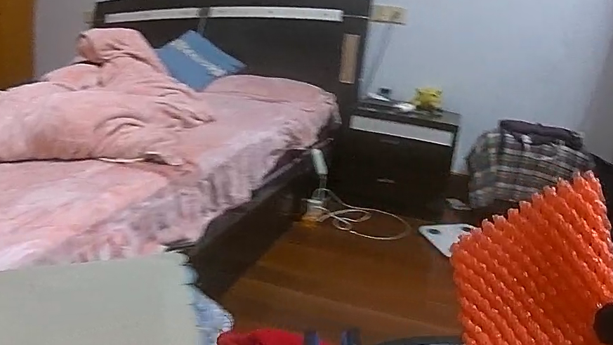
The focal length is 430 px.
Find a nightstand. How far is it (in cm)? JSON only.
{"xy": [393, 159], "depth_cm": 188.7}
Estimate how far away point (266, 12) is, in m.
2.100
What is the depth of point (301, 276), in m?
1.444
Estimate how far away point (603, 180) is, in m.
1.775
